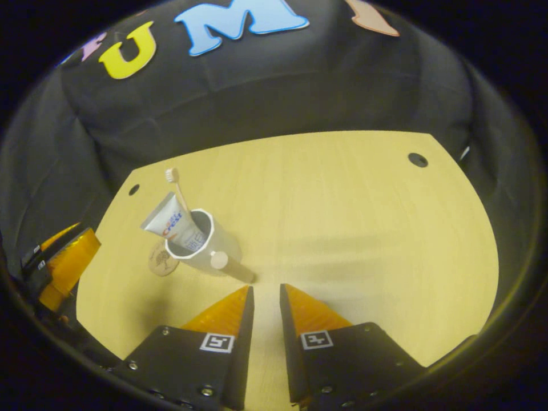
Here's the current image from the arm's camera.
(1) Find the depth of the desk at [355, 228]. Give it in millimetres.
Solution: 290mm.
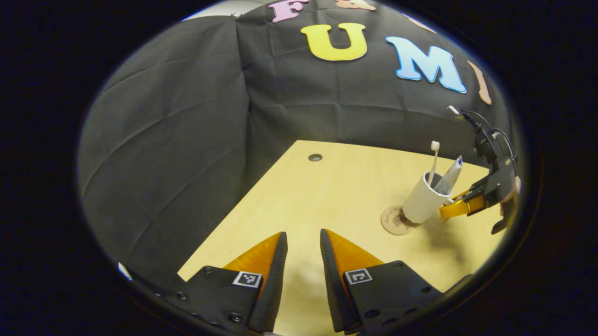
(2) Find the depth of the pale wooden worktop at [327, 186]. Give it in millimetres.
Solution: 485mm.
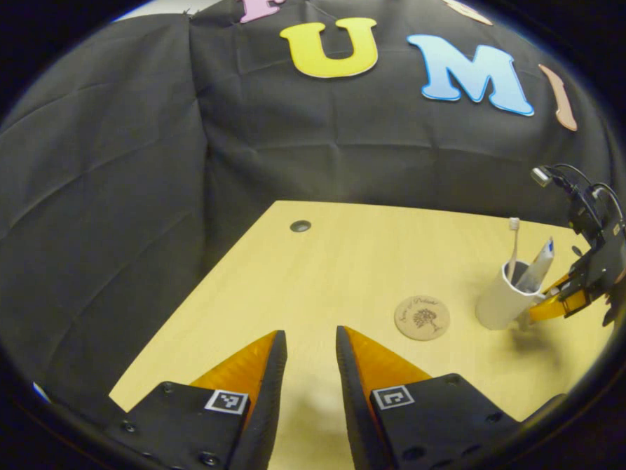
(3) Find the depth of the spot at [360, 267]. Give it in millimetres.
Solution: 481mm.
